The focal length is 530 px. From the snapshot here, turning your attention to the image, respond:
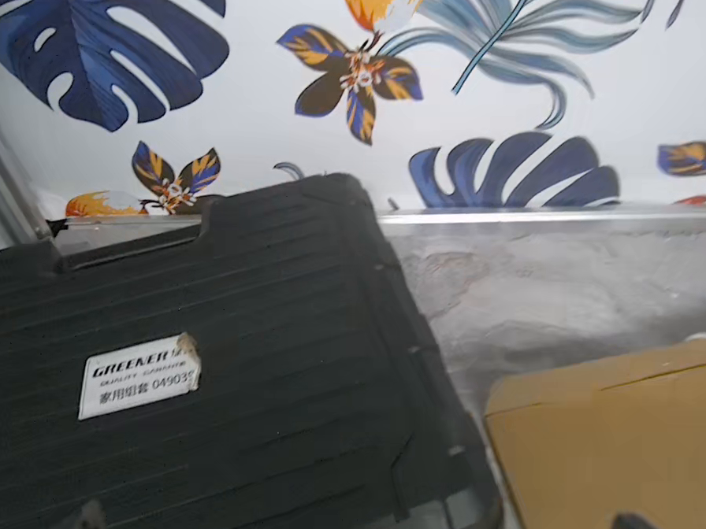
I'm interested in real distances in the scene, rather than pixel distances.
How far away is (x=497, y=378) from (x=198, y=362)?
204mm

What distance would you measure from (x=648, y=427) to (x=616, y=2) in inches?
10.98

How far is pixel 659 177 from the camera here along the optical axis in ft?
1.55

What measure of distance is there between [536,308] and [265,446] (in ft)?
0.81

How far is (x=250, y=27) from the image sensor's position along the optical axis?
428 mm

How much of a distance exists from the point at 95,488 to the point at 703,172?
513mm

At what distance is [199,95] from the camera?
18.70 inches

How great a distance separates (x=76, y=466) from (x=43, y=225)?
1.038ft

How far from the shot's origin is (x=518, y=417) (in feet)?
1.16

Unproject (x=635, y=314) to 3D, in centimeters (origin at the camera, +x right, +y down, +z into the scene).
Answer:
(21.7, 3.5, 40.8)

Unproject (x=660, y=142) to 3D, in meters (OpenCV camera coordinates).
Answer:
(0.263, -0.098, 0.450)

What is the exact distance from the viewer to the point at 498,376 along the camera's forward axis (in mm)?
377

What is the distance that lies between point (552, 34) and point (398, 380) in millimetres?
281

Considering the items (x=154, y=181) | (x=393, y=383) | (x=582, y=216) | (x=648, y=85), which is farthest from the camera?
(x=154, y=181)

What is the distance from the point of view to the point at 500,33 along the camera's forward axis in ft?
1.33

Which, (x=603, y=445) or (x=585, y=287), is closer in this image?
(x=603, y=445)

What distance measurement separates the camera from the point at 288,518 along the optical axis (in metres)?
0.24

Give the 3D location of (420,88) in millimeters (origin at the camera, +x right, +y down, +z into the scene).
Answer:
(57, -141, 445)

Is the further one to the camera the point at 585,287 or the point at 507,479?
the point at 585,287

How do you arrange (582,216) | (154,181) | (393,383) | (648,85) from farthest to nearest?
(154,181), (582,216), (648,85), (393,383)

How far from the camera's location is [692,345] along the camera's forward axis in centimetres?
38.4

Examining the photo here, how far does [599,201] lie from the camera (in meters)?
0.50

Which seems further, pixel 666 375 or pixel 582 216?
pixel 582 216
